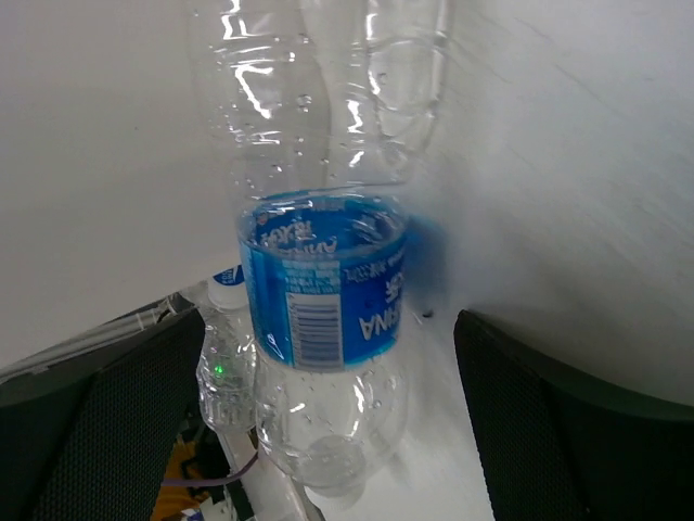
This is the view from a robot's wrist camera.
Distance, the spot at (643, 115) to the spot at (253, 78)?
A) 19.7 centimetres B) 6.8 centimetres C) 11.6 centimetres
C) 11.6 centimetres

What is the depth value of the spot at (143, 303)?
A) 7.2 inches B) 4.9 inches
A) 7.2 inches

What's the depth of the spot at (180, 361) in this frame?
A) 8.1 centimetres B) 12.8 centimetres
B) 12.8 centimetres

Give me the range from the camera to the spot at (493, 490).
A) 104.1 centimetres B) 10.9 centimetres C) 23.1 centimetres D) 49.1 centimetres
B) 10.9 centimetres

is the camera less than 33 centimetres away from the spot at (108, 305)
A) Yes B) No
A) Yes

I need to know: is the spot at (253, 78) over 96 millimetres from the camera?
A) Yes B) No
A) Yes

